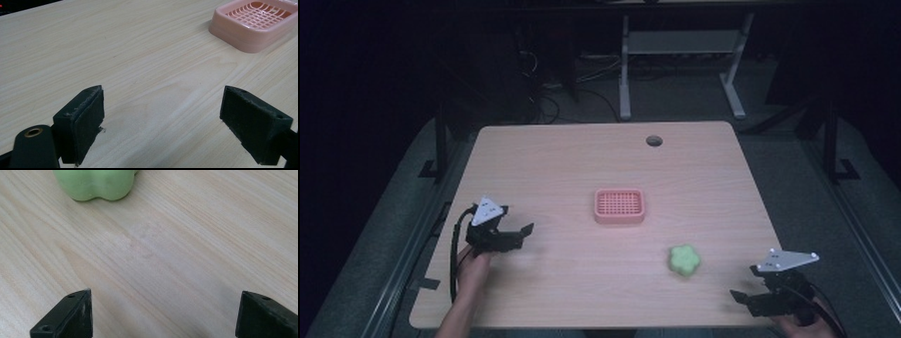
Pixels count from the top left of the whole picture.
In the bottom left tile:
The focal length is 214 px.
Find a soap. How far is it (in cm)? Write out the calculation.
Pixel: (95, 182)
Endpoints: (60, 185), (132, 185)
Apparent span = 132 - 60 = 72 px
Actual span ≈ 4.8 cm
Distance from the camera = focal length × actual span / apparent span = 214 × 4.8 / 72 = 14.3 cm
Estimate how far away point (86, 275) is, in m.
0.14
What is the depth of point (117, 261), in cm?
14.1
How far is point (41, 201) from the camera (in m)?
0.16
